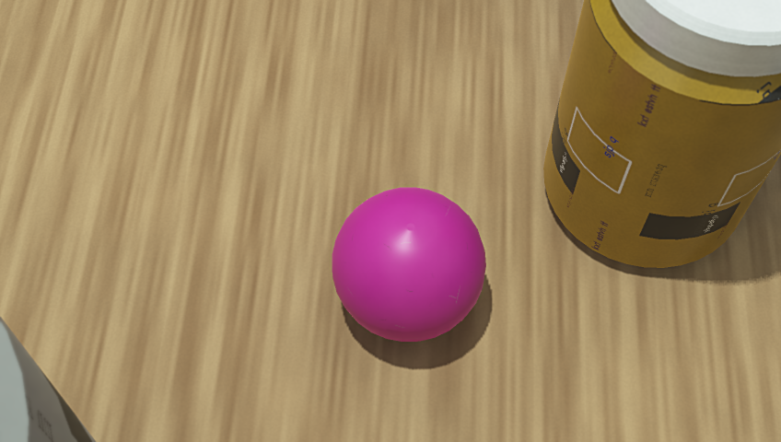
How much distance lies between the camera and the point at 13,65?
355 mm

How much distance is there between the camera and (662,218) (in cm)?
28.8

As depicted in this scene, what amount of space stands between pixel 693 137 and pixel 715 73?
2.2cm

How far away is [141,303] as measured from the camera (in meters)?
0.31

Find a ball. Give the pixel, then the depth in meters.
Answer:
(408, 264), 0.275 meters

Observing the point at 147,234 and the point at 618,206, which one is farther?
the point at 147,234

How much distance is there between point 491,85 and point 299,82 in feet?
0.21

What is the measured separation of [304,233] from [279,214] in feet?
0.03

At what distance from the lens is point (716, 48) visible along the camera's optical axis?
0.23m

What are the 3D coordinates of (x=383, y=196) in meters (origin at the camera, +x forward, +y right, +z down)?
(0.288, -0.002, -0.007)

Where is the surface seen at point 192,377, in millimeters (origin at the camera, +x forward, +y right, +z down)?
(302, -56, 44)

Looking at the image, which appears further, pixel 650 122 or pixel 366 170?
pixel 366 170

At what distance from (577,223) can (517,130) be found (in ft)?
0.15

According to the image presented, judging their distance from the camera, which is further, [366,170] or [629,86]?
[366,170]

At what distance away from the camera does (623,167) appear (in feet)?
0.91

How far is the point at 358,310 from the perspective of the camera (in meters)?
0.28

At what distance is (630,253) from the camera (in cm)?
30.8

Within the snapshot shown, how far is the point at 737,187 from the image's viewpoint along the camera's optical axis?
0.28 m
